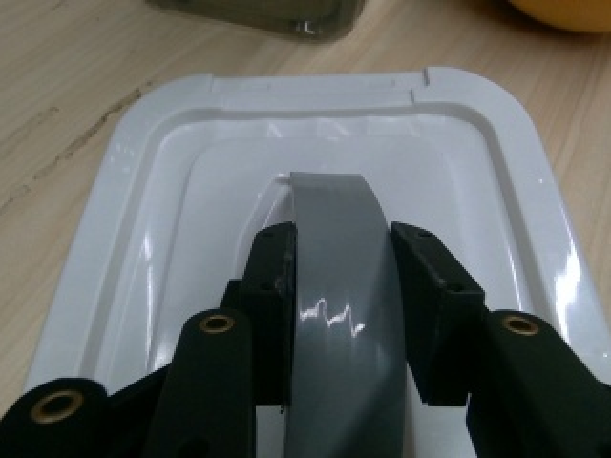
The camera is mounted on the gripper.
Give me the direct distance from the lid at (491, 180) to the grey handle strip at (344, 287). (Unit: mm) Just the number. 117
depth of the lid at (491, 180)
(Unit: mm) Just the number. 177
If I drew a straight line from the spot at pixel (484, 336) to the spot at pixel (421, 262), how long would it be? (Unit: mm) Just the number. 19
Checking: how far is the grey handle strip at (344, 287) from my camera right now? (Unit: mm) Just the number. 91
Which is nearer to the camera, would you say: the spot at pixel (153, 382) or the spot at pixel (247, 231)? spot at pixel (153, 382)
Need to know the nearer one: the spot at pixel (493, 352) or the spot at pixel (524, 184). spot at pixel (493, 352)
